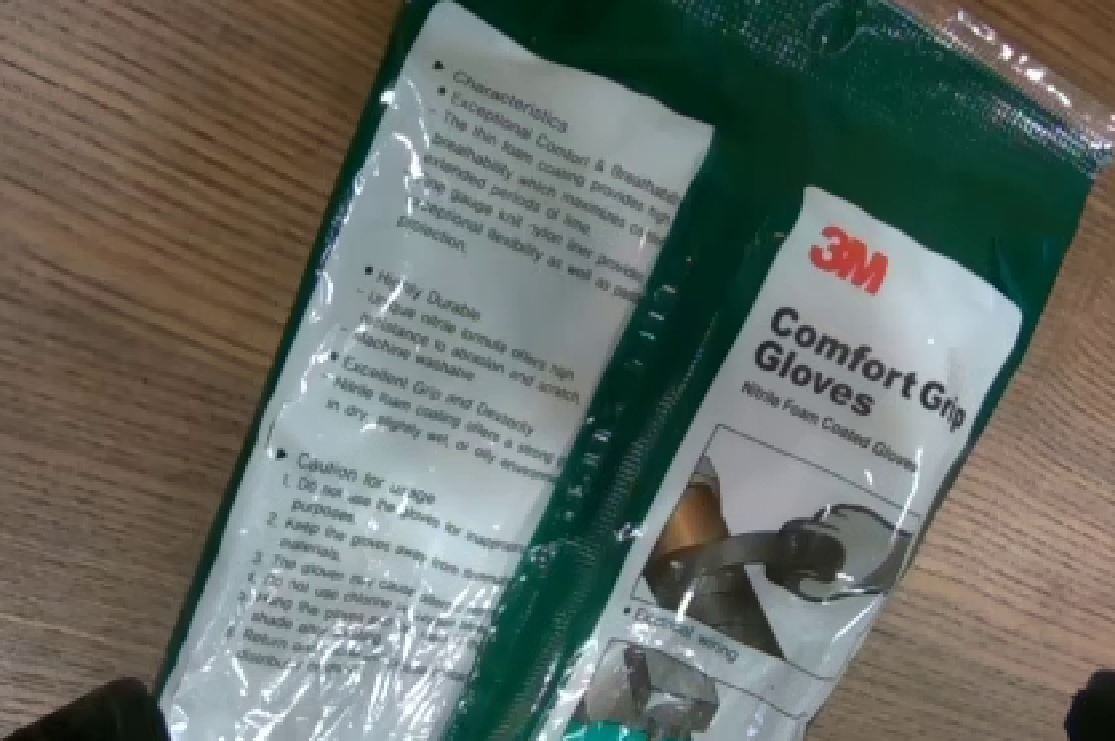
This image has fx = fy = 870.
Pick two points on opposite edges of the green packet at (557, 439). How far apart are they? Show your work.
Physical size: about 12.8 cm
Edges: (284, 341), (906, 566)
Apparent size = sqrt((906 - 284)^2 + (566 - 341)^2) = 661 px
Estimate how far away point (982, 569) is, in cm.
20.3
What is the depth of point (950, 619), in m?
0.204
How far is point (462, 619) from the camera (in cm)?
16.0
